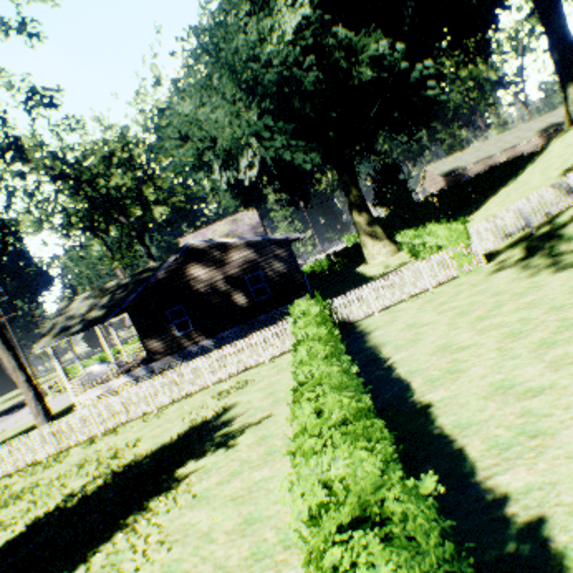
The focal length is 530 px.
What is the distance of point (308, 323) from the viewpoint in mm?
15338

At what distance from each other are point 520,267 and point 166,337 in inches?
811

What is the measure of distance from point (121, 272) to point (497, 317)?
4664 cm

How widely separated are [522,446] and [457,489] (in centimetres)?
121

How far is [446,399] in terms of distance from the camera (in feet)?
34.0

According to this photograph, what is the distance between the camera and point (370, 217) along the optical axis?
39.6 meters

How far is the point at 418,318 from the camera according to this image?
1819 cm

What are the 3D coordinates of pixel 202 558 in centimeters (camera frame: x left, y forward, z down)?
(131, 866, 440)

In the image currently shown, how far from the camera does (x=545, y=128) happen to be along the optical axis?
64.0 meters

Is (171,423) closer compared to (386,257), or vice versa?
(171,423)

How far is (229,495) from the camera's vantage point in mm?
10653

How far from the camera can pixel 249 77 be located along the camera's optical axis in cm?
2827

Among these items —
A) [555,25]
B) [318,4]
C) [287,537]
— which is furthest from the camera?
[555,25]

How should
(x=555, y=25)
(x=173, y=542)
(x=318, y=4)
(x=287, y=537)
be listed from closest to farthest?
(x=287, y=537), (x=173, y=542), (x=318, y=4), (x=555, y=25)

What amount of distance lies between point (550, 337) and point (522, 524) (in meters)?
6.18

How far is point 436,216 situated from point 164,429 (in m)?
43.6

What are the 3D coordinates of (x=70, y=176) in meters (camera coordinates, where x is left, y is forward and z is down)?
(19.03, 49.10, -9.82)

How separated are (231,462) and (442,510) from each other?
21.7 feet

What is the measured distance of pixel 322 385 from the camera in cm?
902

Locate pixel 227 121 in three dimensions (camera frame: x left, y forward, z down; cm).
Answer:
(366, 3486, -1068)

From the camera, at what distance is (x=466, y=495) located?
6.99m

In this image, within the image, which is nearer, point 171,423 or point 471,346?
point 471,346

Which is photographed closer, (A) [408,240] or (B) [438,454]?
(B) [438,454]
